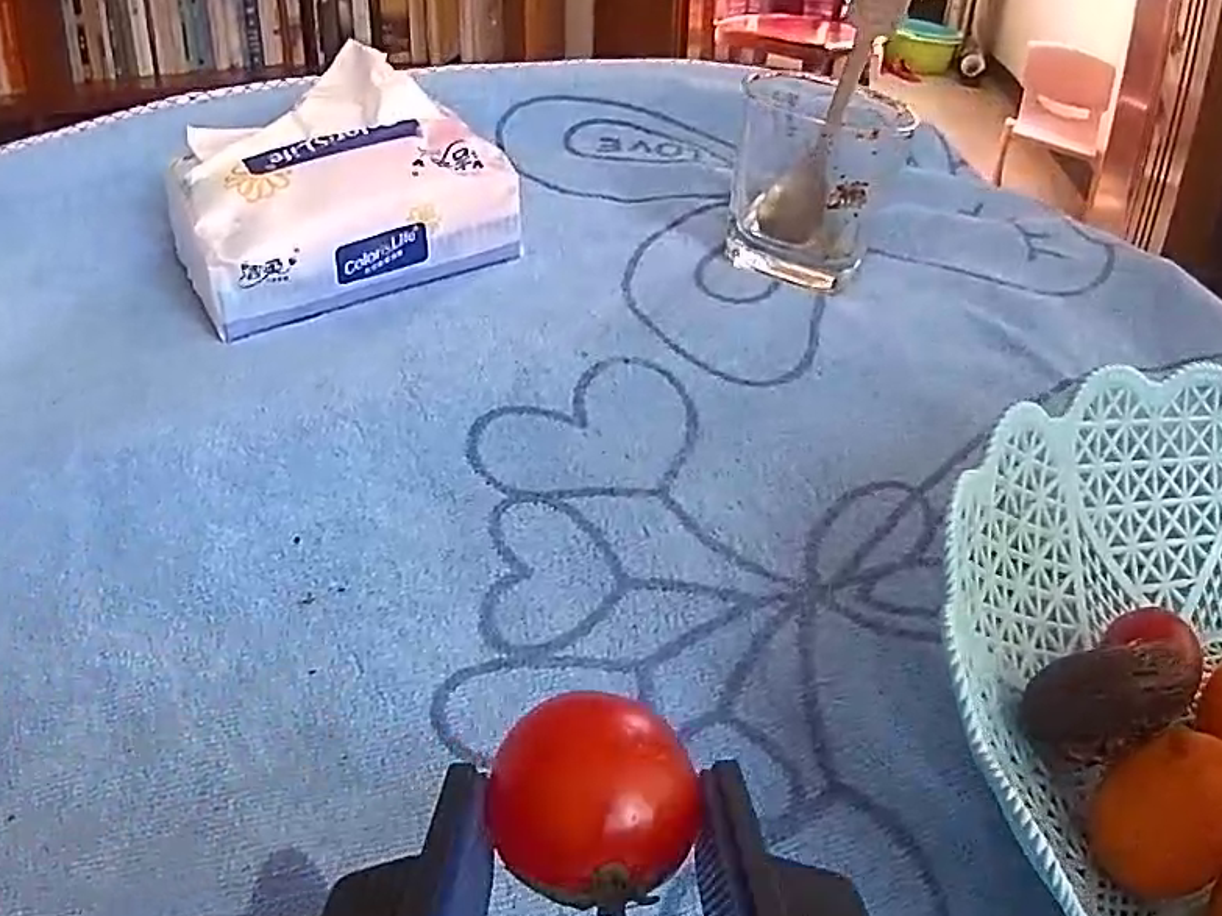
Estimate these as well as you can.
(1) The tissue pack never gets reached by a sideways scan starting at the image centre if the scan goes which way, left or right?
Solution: Right
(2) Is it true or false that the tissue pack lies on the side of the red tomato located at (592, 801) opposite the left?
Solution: False
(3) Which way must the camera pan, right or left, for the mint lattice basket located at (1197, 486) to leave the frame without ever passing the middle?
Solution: Left
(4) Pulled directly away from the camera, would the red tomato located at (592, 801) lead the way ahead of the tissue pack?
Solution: No
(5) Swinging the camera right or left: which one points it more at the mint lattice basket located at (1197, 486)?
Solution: Right
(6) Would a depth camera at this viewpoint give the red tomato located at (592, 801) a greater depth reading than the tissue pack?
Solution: No
